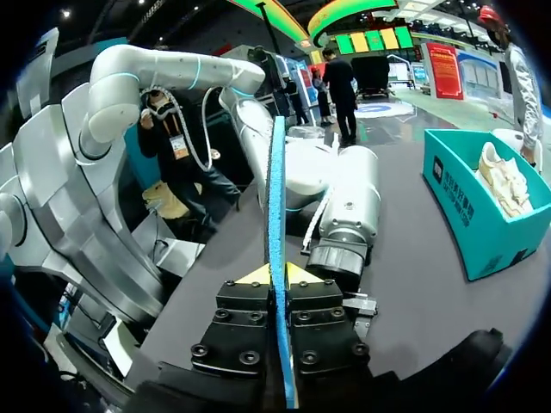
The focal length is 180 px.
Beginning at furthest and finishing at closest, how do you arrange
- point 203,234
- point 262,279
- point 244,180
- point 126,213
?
point 244,180 > point 203,234 > point 126,213 > point 262,279

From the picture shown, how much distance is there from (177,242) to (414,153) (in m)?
1.263

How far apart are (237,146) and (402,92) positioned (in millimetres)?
6867

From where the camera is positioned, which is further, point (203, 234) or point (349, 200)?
point (203, 234)

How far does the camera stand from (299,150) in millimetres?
321

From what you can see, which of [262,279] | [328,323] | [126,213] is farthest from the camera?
[126,213]

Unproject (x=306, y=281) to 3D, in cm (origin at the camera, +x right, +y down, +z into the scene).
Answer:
(1.4, 4.5, 9.1)

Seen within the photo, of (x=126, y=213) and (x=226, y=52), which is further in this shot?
(x=226, y=52)

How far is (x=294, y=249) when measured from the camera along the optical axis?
37.9cm

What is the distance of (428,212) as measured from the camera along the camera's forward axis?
0.320 metres

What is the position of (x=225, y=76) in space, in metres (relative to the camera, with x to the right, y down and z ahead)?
(-0.144, -0.325, 0.392)

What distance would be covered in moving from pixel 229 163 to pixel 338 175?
2.096 metres

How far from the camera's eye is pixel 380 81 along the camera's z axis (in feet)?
14.919

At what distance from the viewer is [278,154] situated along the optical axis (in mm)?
115

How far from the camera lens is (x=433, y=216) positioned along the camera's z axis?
303mm

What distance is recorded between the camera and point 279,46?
216.95 inches

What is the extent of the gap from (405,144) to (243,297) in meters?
0.813

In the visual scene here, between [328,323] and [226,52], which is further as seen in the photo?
[226,52]

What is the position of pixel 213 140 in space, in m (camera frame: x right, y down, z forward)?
(-0.812, -0.715, 2.090)

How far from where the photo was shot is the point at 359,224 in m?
0.238

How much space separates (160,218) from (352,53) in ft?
26.625

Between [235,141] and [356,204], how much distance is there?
6.513 ft

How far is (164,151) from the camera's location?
1.044 metres
